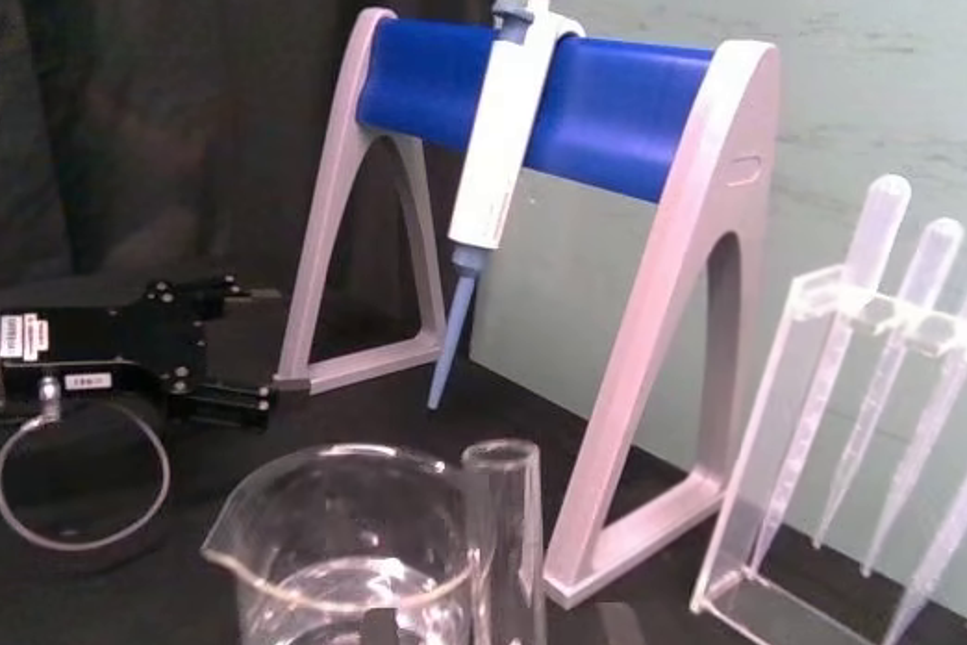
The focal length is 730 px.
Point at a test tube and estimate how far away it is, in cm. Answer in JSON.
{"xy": [940, 241], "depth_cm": 27.8}
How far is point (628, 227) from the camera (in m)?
0.848
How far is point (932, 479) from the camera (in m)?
0.680
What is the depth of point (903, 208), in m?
0.287
